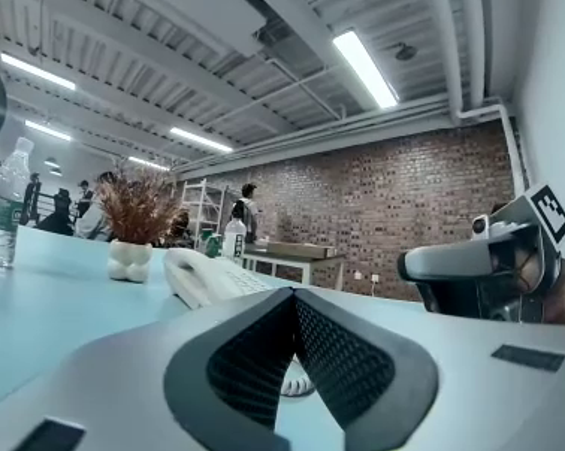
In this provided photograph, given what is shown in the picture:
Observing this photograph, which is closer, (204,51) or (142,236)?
(142,236)

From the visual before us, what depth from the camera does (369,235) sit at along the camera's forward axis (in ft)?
10.825

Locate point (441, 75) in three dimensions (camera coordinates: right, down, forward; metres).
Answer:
(2.065, -1.854, 2.072)

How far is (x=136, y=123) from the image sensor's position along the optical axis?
12.938ft

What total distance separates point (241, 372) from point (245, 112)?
3621mm

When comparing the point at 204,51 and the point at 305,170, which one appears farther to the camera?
the point at 305,170

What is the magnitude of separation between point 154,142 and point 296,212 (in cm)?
352.9

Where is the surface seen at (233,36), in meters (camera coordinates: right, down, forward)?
(-0.485, -1.702, 1.596)

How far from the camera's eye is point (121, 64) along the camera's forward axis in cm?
229.3

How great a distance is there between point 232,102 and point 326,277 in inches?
115.32

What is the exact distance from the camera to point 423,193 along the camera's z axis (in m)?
2.808

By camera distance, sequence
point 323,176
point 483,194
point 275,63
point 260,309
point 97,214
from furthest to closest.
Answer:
point 323,176, point 483,194, point 275,63, point 97,214, point 260,309

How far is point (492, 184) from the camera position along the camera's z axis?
2221mm

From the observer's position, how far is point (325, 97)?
2.875 meters

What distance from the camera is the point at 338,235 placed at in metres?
3.633

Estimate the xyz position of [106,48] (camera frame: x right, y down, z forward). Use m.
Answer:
(-2.356, -2.130, 1.941)

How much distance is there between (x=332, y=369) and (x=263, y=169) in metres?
4.885

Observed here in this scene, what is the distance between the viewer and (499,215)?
0.192m

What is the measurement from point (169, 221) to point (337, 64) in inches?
91.42

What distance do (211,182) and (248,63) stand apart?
3.617 metres

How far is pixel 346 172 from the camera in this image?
358.2cm

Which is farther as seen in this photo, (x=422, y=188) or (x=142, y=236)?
(x=422, y=188)

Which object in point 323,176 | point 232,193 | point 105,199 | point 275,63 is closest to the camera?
point 105,199
